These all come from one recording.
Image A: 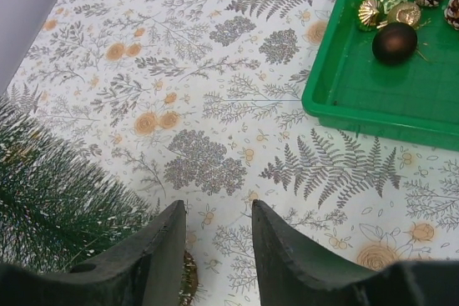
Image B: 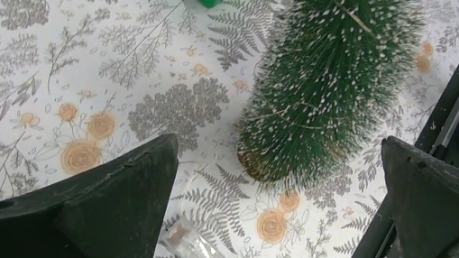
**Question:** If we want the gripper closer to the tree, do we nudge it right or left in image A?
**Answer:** left

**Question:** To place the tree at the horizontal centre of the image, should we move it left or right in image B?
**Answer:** left

